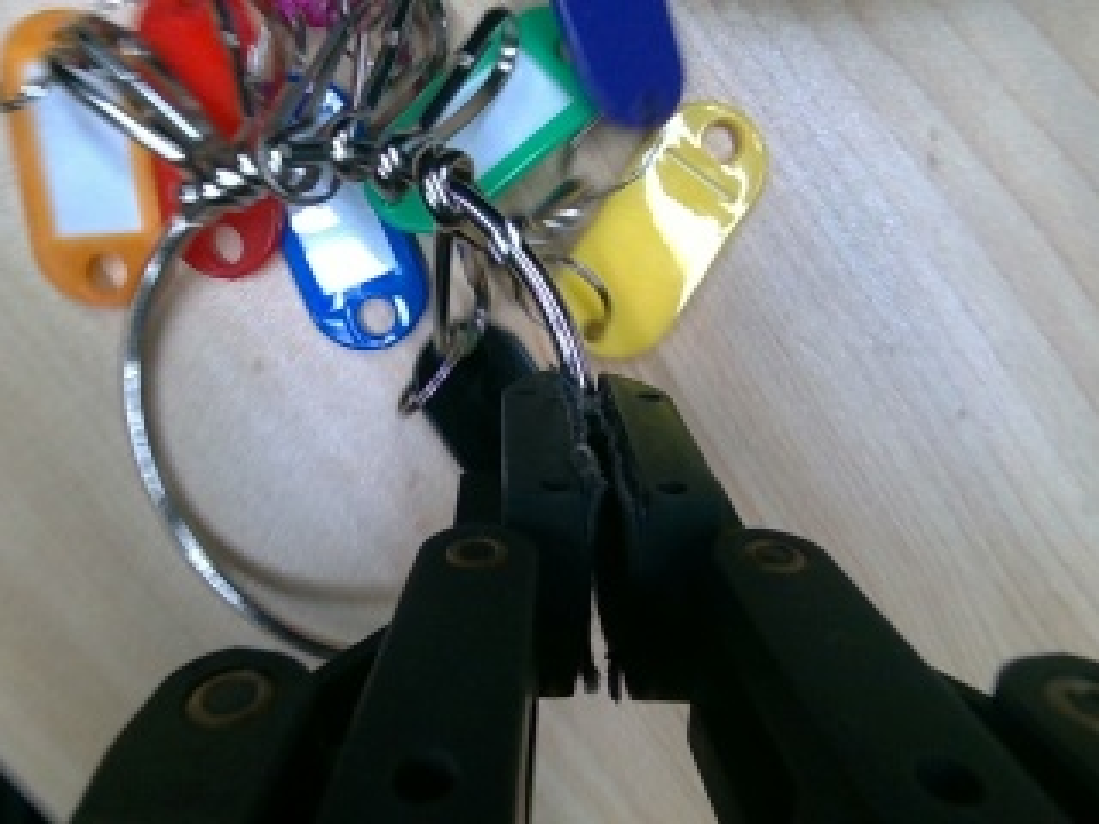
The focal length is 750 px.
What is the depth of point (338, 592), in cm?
14.6
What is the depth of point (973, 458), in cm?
14.3
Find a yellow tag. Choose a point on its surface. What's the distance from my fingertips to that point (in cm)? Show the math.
Where the fingertips would meet: at (579, 455), depth ≈ 11.2 cm
Yellow tag: at (664, 221), depth ≈ 12.5 cm
Forward = object depth − fingertip depth = 12.5 − 11.2 = 1.3 cm
Right of the fingertips ≈ 1.5 cm
Down from the fingertips ≈ -3.8 cm
Straight-line distance = √(forward² + right² + down²) = √(1.3² + 1.5² + (-3.8)²) = 4.3 cm
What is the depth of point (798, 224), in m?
0.134
